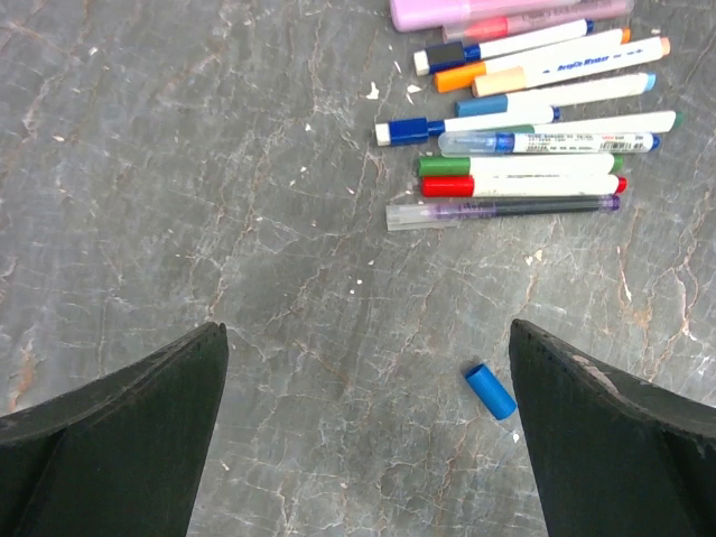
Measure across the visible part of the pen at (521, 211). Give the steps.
Real span ≈ 14.0 cm
Edges: (386, 218), (619, 206)
Span in the image = √((619 − 386)² + (218 − 206)²) = 233 px
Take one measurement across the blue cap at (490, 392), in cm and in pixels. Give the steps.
Real span ≈ 3.4 cm
Edges: (472, 369), (509, 415)
Span in the image = √((509 − 472)² + (415 − 369)²) = 59 px
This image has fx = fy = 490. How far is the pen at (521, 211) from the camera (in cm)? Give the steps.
Distance = focal length × real span / span in the image = 490 × 14.0 / 233 = 29.4 cm
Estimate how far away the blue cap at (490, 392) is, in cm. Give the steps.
Distance = focal length × real span / span in the image = 490 × 3.4 / 59 = 28.2 cm
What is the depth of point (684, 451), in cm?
6.5
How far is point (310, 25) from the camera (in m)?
0.303
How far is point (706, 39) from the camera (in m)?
0.303
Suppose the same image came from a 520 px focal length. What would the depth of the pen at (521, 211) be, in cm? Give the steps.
Distance = focal length × real span / span in the image = 520 × 14.0 / 233 = 31.2 cm
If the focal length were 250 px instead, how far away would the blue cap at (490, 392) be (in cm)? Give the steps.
Distance = focal length × real span / span in the image = 250 × 3.4 / 59 = 14.4 cm
